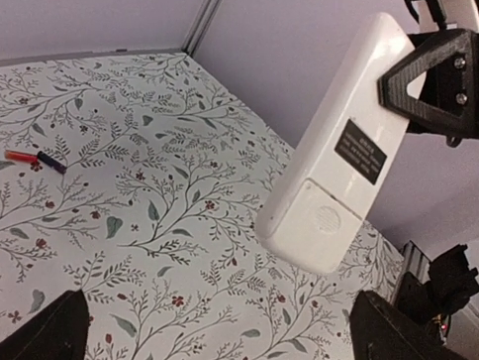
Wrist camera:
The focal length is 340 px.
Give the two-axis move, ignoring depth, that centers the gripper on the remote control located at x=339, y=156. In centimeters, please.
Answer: About 5.4 cm to the right and 2.0 cm up.
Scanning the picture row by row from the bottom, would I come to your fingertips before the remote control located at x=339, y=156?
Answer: Yes.
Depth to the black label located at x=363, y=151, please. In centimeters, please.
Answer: Close to 15.0 cm.
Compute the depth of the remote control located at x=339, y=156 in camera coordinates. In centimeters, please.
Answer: The remote control located at x=339, y=156 sits about 14.4 cm away.
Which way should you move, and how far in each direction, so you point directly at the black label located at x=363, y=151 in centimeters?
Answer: I'd say 6.8 cm to the right and 1.9 cm up.
